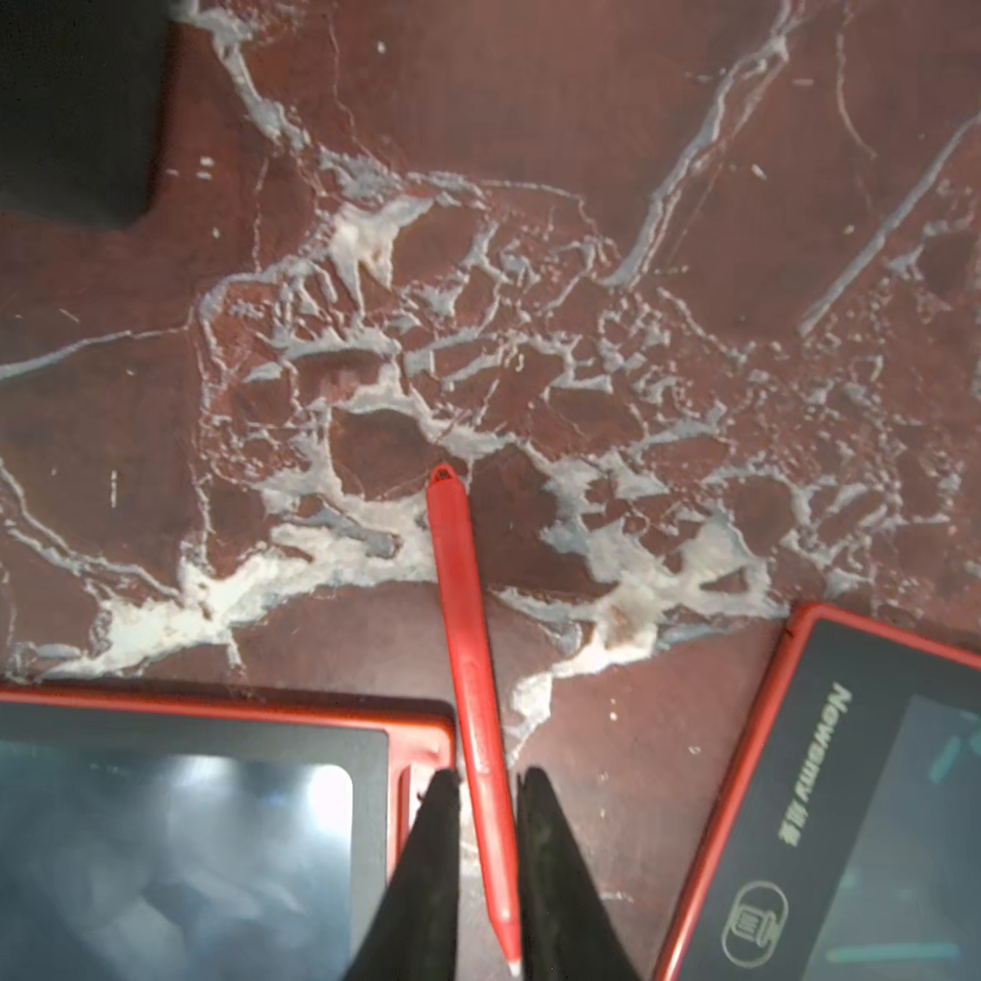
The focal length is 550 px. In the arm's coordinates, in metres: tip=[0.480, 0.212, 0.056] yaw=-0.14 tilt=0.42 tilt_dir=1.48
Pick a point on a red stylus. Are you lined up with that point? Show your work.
Red stylus: at (460, 595)
Spot straight below the gripper: (491, 709)
Error right in the image ≈ -0.007 m
Error up in the image ≈ 0.025 m
Image right, in the arm's axes = (cos(yaw), sin(yaw)) = (cos(-0.14), sin(-0.14)) = (0.990, -0.140)
Image up, in the arm's axes = (-sin(yaw), cos(yaw)) = (0.140, 0.990)
Move = error right · image right + error up · image up = -0.007 · (0.990, -0.140) + 0.025 · (0.140, 0.990) = (-0.003, 0.026) m
Target = tip + move = (0.480, 0.212) + (-0.003, 0.026) = (0.477, 0.238) m
Length of the move = √((-0.003)² + 0.026²) = 0.026 m
Lined up (within 0.02 m)? 0.026 ≥ 0.02, so no
